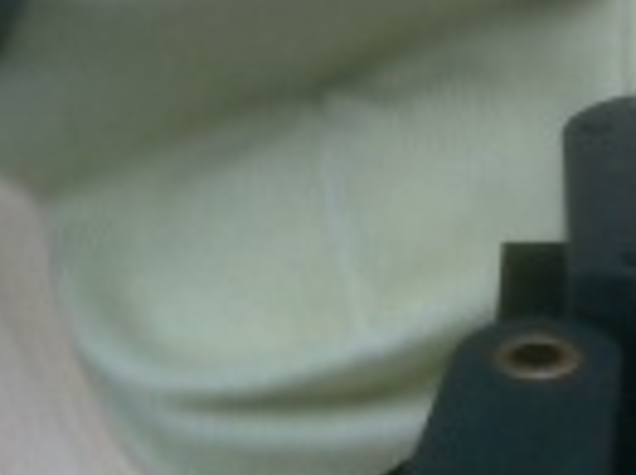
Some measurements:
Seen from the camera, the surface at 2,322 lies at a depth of 158mm.
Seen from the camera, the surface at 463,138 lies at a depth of 126mm.
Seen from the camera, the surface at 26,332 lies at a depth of 156mm.
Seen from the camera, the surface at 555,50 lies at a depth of 126mm.
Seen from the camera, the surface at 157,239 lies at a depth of 139mm.
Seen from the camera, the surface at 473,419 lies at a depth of 56mm.
